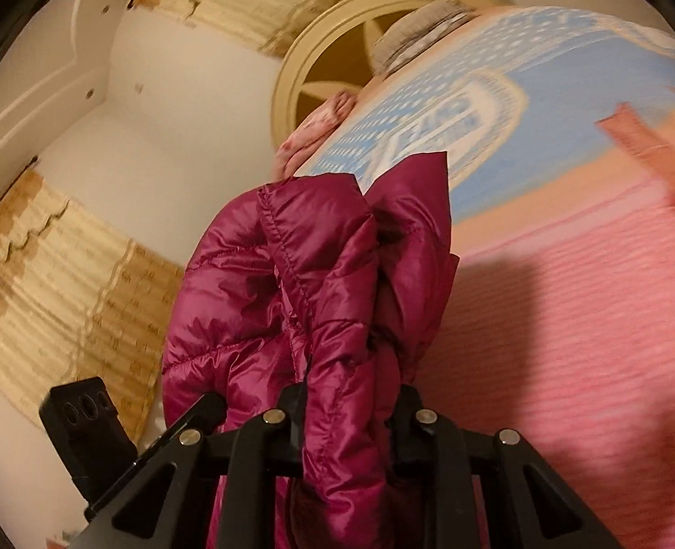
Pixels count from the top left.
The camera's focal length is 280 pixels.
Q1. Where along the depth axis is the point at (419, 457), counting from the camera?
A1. 6.1 centimetres.

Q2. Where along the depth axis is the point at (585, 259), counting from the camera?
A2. 13.0 centimetres.

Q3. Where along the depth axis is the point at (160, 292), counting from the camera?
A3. 154.2 centimetres.

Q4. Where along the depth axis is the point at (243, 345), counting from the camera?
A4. 11.4 centimetres.

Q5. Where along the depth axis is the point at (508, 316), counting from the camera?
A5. 16.3 centimetres.

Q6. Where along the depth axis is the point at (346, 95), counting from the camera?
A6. 136.9 centimetres.

